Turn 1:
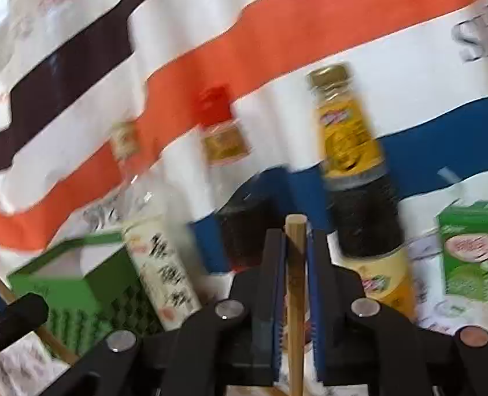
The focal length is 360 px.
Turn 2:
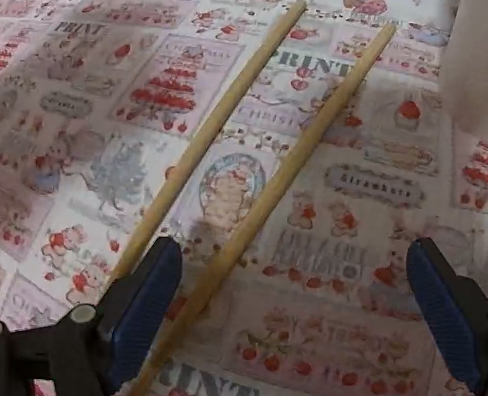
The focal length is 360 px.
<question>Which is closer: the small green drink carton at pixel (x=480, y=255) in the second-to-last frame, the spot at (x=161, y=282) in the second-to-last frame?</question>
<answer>The small green drink carton at pixel (x=480, y=255) in the second-to-last frame.</answer>
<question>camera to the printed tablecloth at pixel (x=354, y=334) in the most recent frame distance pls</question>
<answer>Approx. 12 centimetres.</answer>
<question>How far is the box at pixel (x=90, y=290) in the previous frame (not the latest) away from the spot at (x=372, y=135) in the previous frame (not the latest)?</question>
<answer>Approx. 29 centimetres.</answer>
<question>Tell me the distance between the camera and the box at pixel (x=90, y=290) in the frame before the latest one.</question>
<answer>Approx. 31 centimetres.</answer>
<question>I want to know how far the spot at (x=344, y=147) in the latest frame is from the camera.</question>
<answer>Approx. 16 centimetres.</answer>
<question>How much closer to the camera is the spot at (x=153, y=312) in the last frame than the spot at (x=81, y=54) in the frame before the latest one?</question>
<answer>26 centimetres.</answer>
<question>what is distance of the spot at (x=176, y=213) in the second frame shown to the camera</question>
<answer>Approx. 15 centimetres.</answer>
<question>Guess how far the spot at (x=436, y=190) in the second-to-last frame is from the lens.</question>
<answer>Approx. 28 centimetres.</answer>
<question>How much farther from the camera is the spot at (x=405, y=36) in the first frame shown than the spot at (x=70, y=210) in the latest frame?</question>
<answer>8 centimetres.</answer>
